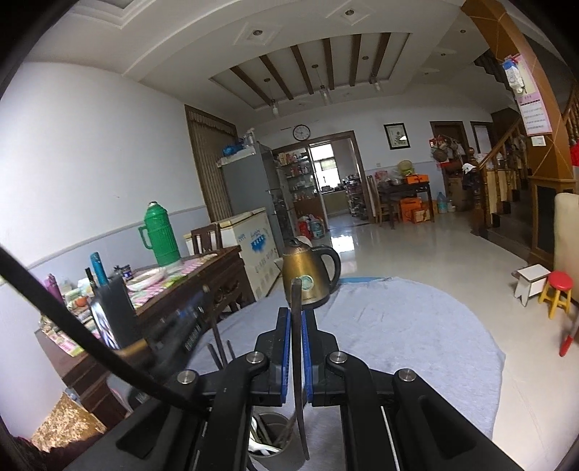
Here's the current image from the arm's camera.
Give me the range from the camera to the spot at pixel [254, 318]. Report lengths in m. Reply in plain English.
The camera is 0.77 m from the spot at pixel [254, 318].

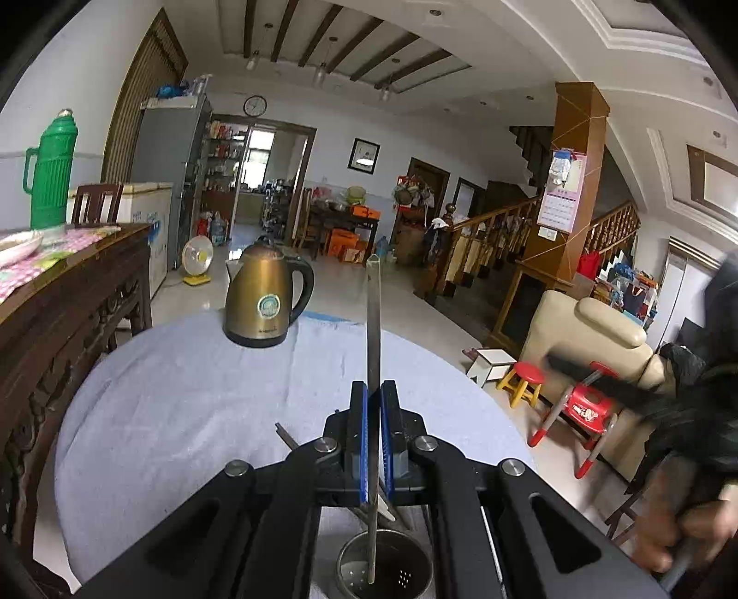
Give me the range from the camera to the spot at pixel [452, 116]. Report lengths in m. Reply in plain English.
The camera is 3.88 m from the spot at pixel [452, 116].

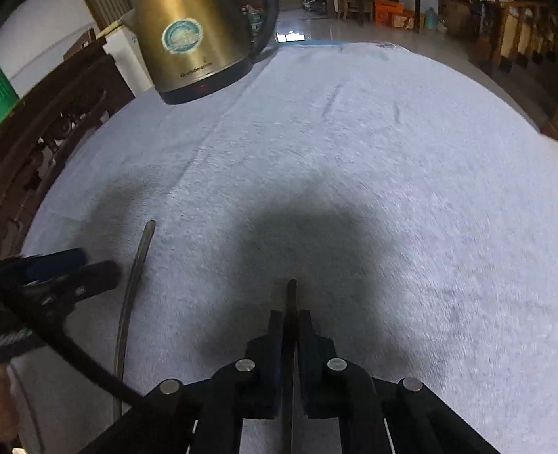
Give me the range from the camera to the pale blue-white terry cloth at pixel [421, 180]. Report lengths in m. Reply in plain English.
The camera is 0.15 m from the pale blue-white terry cloth at pixel [421, 180].

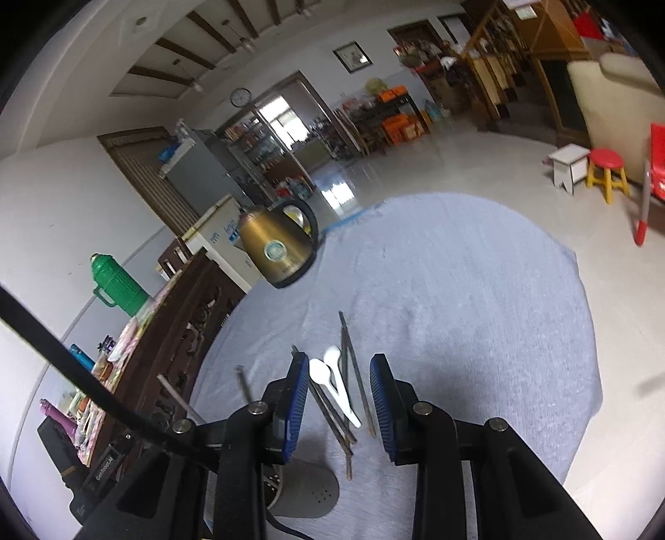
Give me the range from the camera to the spot at pixel [219, 118]. Report lengths in m. Reply in plain English.
The camera is 3.43 m from the spot at pixel [219, 118].

